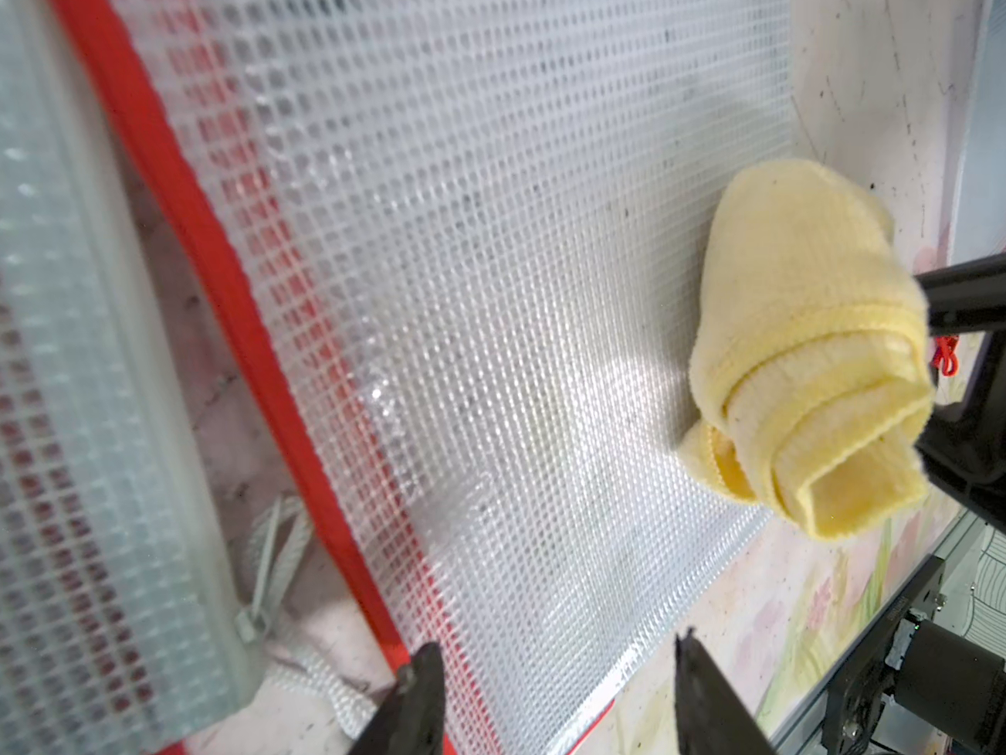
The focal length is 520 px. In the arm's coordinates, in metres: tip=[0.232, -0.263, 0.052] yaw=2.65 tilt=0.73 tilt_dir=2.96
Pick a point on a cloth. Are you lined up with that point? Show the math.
Cloth: pixel (809, 345)
Spot straight below the gripper: (461, 576)
Offset right in the image ≈ 0.058 m
Offset up in the image ≈ 0.051 m
Image right, in the arm's axes = (cos(yaw), sin(yaw)) = (cos(2.65), sin(2.65)) = (-0.882, 0.472)
Image up, in the arm's axes = (-sin(yaw), cos(yaw)) = (-0.472, -0.882)
Move = offset right × image right + offset up × image up = 0.058 × (-0.882, 0.472) + 0.051 × (-0.472, -0.882) = (-0.075, -0.018) m
New position = tip + move = (0.232, -0.263) + (-0.075, -0.018) = (0.157, -0.281) m
Distance to move = √((-0.075)² + (-0.018)²) = 0.077 m
Lined up (within 0.02 m)? 0.077 ≥ 0.02, so no
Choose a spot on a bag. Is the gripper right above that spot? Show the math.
Bag: pixel (472, 248)
Spot straight below the gripper: (461, 576)
Offset right in the image ≈ 0.004 m
Offset up in the image ≈ 0.070 m
Image right, in the arm's axes = (cos(yaw), sin(yaw)) = (cos(2.65), sin(2.65)) = (-0.882, 0.472)
Image up, in the arm's axes = (-sin(yaw), cos(yaw)) = (-0.472, -0.882)
Move = offset right × image right + offset up × image up = 0.004 × (-0.882, 0.472) + 0.070 × (-0.472, -0.882) = (-0.037, -0.060) m
New position = tip + move = (0.232, -0.263) + (-0.037, -0.060) = (0.195, -0.323) m
Distance to move = √((-0.037)² + (-0.060)²) = 0.070 m
Lined up (within 0.02 m)? 0.070 ≥ 0.02, so no
